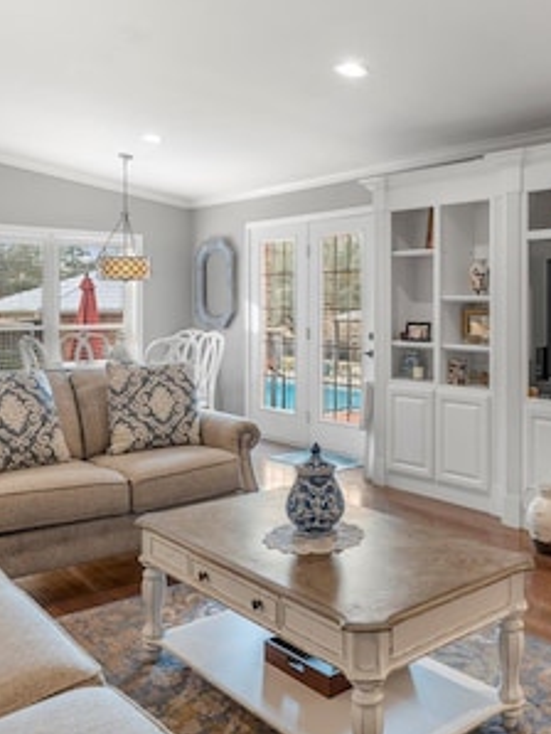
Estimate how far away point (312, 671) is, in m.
2.34
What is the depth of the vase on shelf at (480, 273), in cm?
489.5
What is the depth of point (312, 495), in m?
2.46
